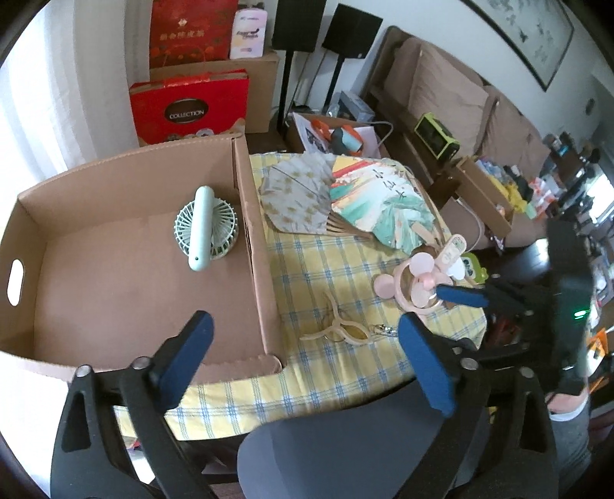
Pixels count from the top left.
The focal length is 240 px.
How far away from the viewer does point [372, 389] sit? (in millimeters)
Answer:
230 millimeters
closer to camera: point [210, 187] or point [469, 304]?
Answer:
point [469, 304]
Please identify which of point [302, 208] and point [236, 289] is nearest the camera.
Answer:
point [236, 289]
